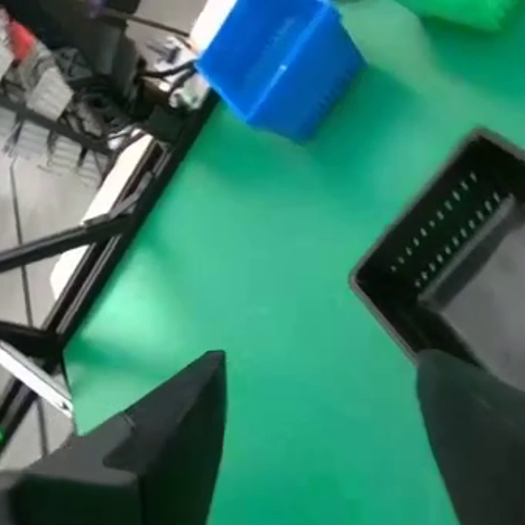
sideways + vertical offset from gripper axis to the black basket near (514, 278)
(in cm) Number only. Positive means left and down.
-12.8, 4.3
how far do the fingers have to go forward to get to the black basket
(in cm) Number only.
17.7
